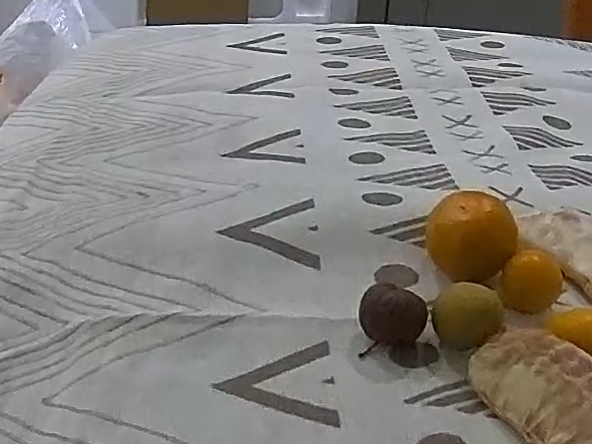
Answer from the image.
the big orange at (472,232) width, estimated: 3.8 cm
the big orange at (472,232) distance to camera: 30.2 cm
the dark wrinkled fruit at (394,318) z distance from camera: 27.4 cm
